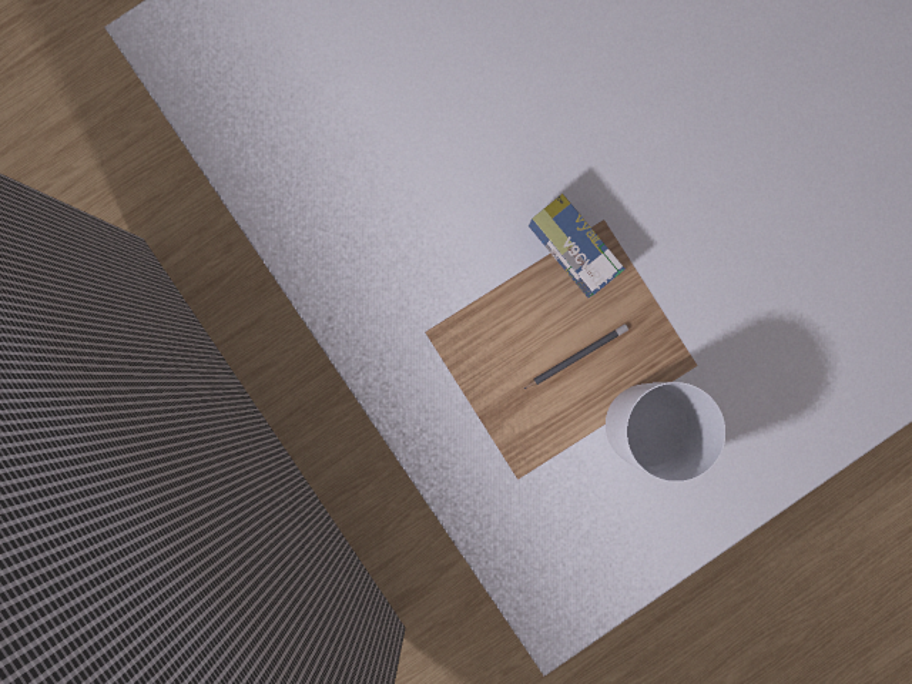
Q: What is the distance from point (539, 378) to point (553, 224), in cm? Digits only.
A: 18.7
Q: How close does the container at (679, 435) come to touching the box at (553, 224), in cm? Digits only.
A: 11.8
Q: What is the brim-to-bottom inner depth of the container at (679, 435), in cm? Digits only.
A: 15.4
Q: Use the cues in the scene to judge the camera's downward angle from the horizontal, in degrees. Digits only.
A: 88
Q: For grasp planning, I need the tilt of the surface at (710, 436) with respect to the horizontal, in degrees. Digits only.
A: 90
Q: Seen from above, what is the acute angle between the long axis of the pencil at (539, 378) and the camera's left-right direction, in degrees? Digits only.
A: 31
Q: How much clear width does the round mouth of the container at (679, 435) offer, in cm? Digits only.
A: 10.3
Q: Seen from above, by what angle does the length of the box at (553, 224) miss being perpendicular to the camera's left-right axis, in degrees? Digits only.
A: 41
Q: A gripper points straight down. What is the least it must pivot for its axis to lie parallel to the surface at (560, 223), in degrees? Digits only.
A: 90
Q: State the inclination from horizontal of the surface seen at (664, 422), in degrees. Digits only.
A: 0
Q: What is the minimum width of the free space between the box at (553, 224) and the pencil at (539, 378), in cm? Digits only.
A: 4.9
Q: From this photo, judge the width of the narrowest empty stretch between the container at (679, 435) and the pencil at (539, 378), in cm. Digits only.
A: 6.0
